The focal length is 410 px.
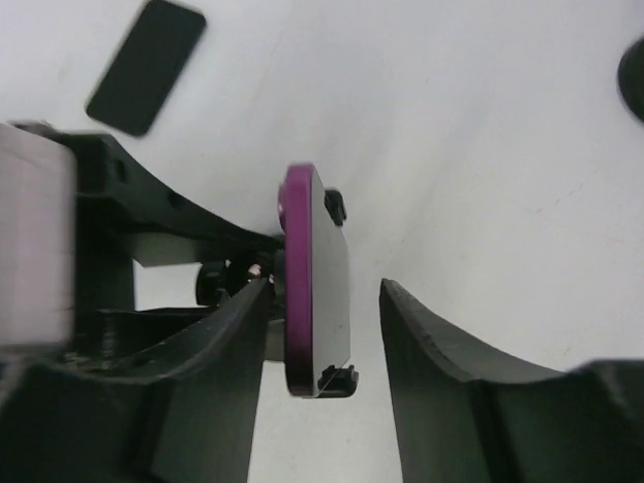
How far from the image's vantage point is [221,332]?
0.09 m

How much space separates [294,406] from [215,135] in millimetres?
265

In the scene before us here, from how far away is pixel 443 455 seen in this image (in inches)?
2.84

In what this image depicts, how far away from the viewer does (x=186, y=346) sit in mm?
87

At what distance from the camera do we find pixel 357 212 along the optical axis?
1.240 feet

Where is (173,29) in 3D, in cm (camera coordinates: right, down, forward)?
(-15.4, -21.9, 41.6)

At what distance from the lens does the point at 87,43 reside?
16.84 inches

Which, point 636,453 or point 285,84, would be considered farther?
point 285,84

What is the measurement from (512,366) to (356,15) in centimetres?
43.0

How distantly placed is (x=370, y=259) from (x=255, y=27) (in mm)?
270

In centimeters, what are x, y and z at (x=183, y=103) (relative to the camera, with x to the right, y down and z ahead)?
(-14.0, -13.9, 40.8)

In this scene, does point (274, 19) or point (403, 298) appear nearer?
point (403, 298)

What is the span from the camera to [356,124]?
39.4cm

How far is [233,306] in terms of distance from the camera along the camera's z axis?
0.379 ft

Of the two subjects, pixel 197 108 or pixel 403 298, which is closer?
pixel 403 298

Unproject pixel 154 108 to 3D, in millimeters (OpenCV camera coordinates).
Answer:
(-167, -133, 404)

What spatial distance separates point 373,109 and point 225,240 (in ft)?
0.89

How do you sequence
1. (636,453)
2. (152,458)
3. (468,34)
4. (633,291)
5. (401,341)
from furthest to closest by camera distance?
(468,34) → (633,291) → (401,341) → (152,458) → (636,453)

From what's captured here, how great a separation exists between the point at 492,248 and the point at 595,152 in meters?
0.14

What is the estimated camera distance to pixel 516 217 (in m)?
0.37

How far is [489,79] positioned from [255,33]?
0.24m

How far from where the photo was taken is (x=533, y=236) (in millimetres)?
365

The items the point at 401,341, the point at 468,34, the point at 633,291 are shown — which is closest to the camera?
the point at 401,341
